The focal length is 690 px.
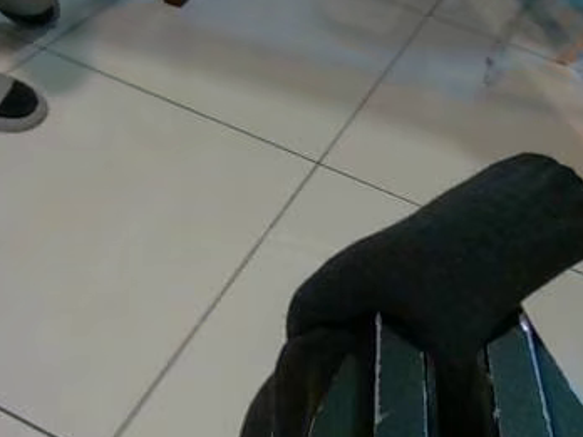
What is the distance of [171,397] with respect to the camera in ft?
2.895

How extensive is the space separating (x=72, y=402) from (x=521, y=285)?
2.848ft

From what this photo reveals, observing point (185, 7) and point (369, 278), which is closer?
point (369, 278)

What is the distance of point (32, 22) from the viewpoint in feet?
4.316

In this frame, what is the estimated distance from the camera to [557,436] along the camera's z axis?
0.068 m

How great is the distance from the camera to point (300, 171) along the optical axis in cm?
114.0

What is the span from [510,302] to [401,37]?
1415 mm

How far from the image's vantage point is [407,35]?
1.433m

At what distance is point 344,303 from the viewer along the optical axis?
9.2cm

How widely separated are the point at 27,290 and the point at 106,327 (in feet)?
0.402

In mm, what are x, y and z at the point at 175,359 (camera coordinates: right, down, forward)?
(-146, 181, 914)

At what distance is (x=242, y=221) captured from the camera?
3.486ft

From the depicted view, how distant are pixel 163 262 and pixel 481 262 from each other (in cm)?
95.0

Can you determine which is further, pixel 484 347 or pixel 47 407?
pixel 47 407

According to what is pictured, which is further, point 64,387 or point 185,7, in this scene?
point 185,7

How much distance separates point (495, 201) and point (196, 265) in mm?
934

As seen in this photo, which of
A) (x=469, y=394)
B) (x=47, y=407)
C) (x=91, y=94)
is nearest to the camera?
(x=469, y=394)

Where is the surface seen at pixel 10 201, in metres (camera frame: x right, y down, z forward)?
(-0.405, -0.025, 1.065)

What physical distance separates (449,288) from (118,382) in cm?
86.4

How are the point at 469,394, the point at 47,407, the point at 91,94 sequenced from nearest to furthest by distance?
the point at 469,394, the point at 47,407, the point at 91,94

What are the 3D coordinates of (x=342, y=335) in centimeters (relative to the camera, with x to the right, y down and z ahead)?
(0.7, 1.5, 9.0)

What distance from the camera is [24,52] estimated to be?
128.7 cm

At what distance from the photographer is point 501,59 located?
1.410 meters
